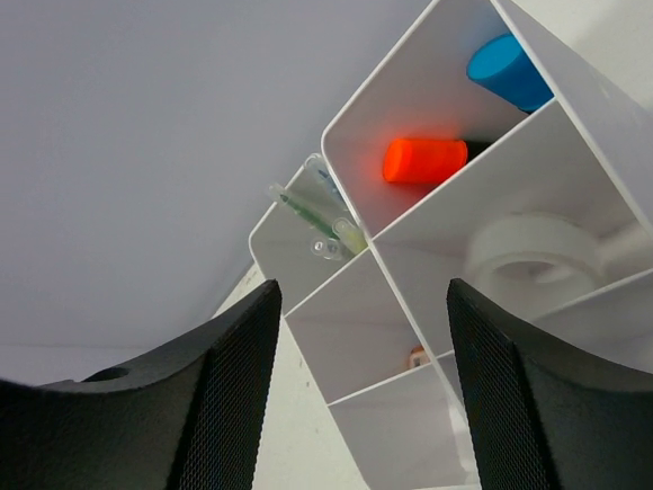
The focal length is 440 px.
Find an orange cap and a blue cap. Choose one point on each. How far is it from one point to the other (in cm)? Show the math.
Orange cap: pixel (413, 160), depth ≈ 19.7 cm
Blue cap: pixel (501, 67), depth ≈ 15.7 cm
Difference across the image ≈ 3.9 cm
Depth difference = 19.7 − 15.7 = 4.0 cm
Distance = √(difference across the image² + depth difference²) = √(3.9² + 4.0²) = 5.6 cm
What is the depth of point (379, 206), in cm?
20.0
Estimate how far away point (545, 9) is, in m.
0.280
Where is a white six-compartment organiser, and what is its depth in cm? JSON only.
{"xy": [394, 416], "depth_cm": 25.4}
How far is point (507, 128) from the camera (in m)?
0.203
